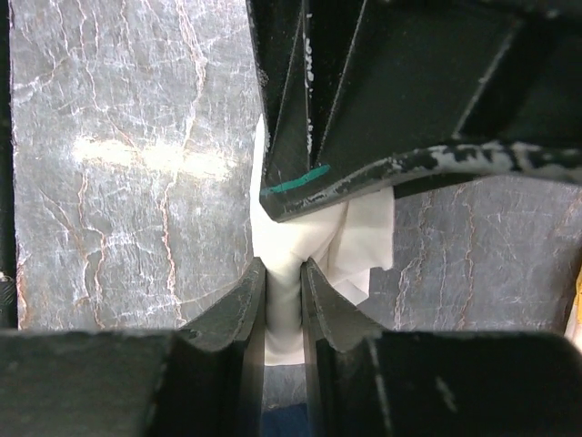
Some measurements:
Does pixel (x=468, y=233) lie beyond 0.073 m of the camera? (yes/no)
Yes

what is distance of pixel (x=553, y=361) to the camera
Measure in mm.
The camera is 33 mm from pixel (x=553, y=361).

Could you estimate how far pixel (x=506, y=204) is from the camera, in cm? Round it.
About 15 cm from the camera.

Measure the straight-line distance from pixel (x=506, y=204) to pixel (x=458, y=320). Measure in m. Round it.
Estimated: 0.06 m.

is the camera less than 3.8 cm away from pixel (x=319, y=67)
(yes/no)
No

